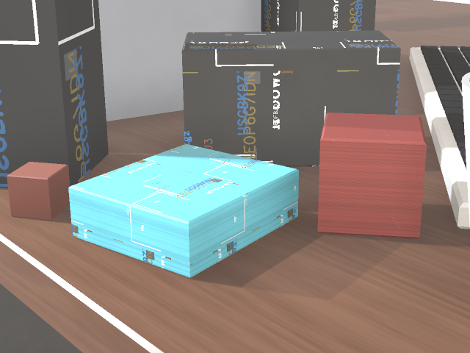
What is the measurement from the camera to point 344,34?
19.54 inches

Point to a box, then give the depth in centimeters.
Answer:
(184, 207), 34.4 centimeters

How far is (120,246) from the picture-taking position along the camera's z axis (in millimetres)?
359

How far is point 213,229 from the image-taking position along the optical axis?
34.2cm

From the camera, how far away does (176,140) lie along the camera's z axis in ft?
1.746

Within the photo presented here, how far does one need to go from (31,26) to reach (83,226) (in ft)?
0.380

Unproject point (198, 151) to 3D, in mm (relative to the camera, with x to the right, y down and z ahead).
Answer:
(-20, -14, 420)

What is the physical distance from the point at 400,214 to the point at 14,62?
219 mm

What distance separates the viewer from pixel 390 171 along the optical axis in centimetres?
36.4

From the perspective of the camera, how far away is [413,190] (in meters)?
0.365

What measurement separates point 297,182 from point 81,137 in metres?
0.137

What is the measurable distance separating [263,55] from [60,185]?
0.140 m

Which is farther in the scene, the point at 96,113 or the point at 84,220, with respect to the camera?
the point at 96,113

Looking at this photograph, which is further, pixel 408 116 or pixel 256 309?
pixel 408 116

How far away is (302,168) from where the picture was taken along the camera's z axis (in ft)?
1.553

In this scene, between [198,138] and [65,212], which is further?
[198,138]

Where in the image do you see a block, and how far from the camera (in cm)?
(371, 175), 36.6 cm

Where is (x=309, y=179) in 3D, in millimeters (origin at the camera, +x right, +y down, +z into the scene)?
(44, 2, 454)

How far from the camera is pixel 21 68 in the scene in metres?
0.419
